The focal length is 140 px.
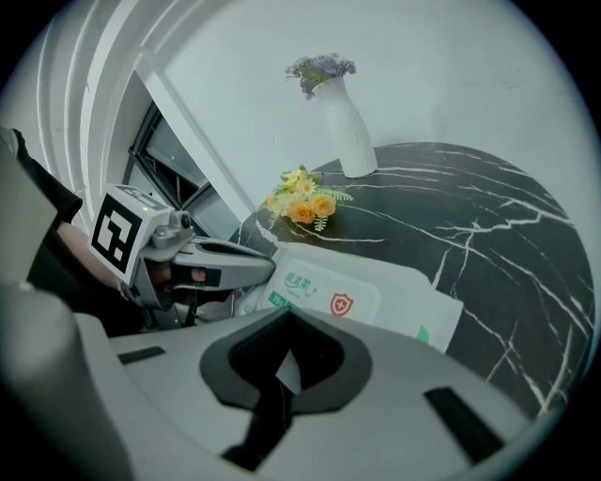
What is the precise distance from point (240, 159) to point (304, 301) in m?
0.72

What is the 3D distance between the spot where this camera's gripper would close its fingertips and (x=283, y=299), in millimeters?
15

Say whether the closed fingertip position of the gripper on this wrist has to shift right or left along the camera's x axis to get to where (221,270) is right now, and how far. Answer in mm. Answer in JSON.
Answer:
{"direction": "left", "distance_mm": 60}

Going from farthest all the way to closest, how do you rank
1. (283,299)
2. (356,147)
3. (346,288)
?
1. (356,147)
2. (283,299)
3. (346,288)

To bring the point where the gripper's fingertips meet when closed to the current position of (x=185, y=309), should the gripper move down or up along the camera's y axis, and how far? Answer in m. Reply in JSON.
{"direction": "down", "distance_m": 0.019}

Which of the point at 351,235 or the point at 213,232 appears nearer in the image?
the point at 351,235

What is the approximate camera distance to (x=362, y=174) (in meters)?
0.32

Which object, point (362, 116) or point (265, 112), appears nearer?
point (362, 116)

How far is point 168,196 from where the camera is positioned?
1137 millimetres

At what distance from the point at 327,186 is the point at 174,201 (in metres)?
1.59

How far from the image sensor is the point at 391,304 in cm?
8.0

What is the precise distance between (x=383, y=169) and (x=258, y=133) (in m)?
0.52

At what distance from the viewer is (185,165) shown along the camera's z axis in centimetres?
116.2

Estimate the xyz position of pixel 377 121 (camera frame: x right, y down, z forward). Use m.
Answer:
(0.320, -0.460, 0.409)

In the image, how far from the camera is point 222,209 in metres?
1.32

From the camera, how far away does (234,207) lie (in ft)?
2.52

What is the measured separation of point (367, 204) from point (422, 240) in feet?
0.40

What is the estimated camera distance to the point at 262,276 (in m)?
0.15

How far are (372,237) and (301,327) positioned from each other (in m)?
0.16

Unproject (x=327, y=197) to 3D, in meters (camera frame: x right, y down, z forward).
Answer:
(0.054, -0.072, 0.232)

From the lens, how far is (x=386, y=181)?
0.26 meters

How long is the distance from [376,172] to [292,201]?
0.24m

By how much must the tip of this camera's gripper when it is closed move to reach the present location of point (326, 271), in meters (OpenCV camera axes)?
(0.034, -0.026, 0.013)

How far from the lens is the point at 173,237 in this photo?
0.11m

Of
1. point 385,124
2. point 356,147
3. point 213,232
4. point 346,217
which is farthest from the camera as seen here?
point 213,232

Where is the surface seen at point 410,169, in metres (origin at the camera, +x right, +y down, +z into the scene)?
(0.262, -0.160, 0.251)

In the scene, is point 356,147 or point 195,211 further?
point 195,211
